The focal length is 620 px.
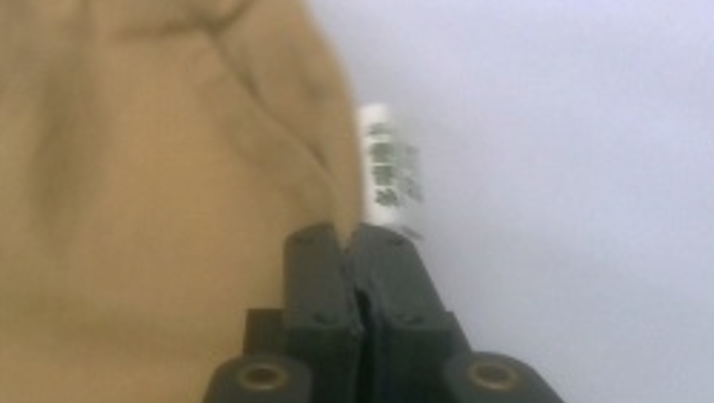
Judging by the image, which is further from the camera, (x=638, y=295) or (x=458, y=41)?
(x=458, y=41)

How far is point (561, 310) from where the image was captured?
15.0cm

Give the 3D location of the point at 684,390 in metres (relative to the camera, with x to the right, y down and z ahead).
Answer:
(0.073, 0.043, 0.145)

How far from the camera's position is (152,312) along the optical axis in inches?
4.98

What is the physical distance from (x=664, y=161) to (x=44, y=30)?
0.547ft

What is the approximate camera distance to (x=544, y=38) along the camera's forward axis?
0.586 ft

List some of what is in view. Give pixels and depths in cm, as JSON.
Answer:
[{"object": "white label", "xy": [389, 161], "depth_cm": 13.8}]

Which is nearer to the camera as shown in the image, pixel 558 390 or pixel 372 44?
pixel 558 390

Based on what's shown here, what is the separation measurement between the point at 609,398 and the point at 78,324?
118 mm

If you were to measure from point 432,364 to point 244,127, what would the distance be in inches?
3.65

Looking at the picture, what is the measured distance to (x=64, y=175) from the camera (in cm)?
14.4

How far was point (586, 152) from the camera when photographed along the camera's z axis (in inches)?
6.56

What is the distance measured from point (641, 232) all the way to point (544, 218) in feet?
0.08

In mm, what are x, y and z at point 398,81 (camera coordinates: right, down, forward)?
(11, -32, 170)

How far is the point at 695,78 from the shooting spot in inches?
6.98

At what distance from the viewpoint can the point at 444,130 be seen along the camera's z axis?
0.17 meters

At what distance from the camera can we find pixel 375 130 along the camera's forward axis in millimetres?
143

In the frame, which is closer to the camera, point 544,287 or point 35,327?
point 35,327
